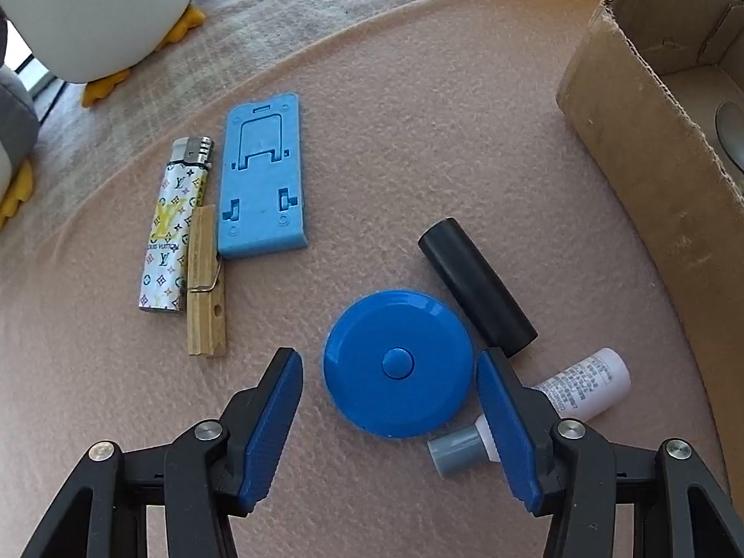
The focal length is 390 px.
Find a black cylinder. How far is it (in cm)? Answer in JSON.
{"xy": [476, 287], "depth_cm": 12.5}
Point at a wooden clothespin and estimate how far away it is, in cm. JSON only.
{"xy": [204, 284], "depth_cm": 13.4}
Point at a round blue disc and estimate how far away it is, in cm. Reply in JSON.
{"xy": [398, 365], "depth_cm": 11.9}
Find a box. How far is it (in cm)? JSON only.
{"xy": [673, 190], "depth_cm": 10.1}
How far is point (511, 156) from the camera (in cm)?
15.3
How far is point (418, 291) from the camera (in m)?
0.139
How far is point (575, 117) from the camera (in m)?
0.143
